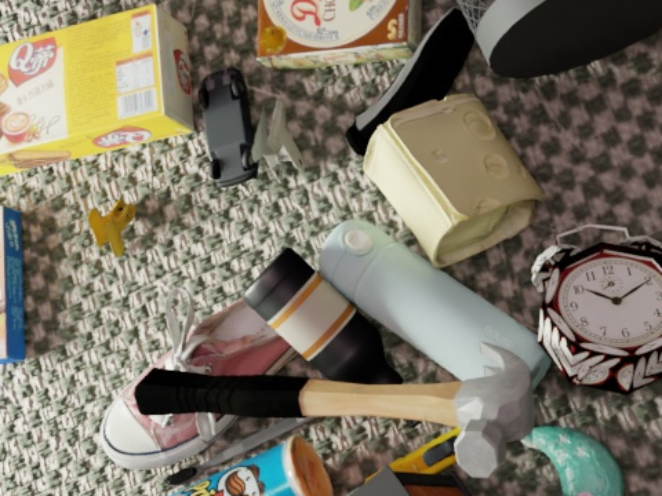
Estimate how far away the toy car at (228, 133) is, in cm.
115.1
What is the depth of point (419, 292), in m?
1.010
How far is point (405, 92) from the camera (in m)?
1.054
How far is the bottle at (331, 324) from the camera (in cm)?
105.3
